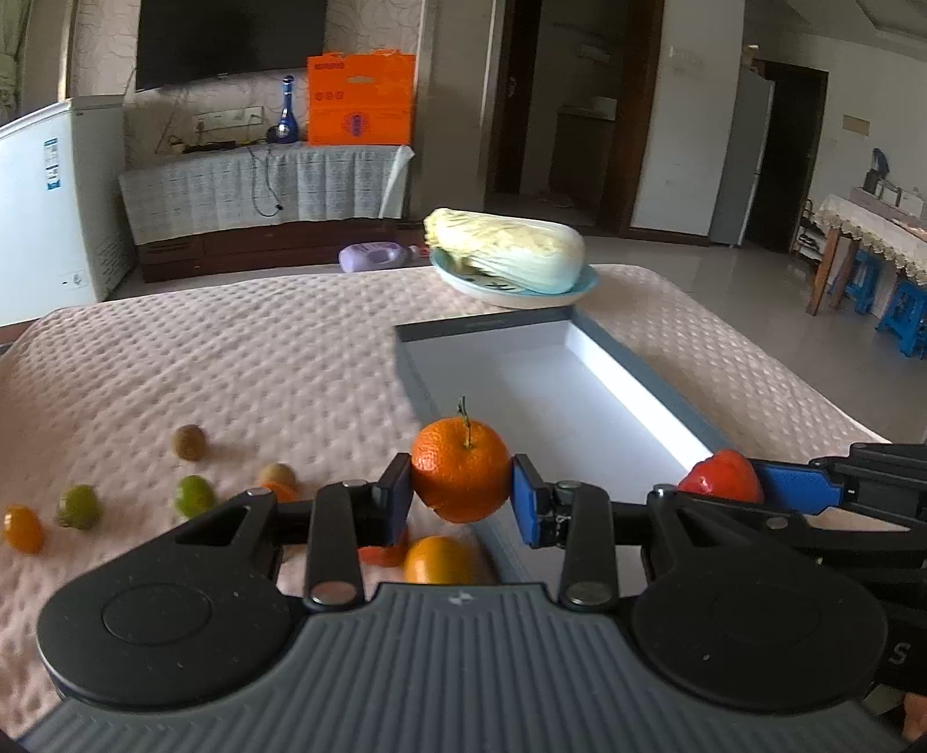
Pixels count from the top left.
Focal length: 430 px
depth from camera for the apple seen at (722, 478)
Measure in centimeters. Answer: about 12.6 centimeters
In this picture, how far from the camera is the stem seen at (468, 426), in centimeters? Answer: about 15.0 centimeters
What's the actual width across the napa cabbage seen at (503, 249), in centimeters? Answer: about 7.5 centimeters
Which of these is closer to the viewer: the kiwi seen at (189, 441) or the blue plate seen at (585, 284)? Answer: the kiwi
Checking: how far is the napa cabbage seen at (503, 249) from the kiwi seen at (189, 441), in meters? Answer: about 0.374 meters
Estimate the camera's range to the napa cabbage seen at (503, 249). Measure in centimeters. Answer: about 47.8 centimeters
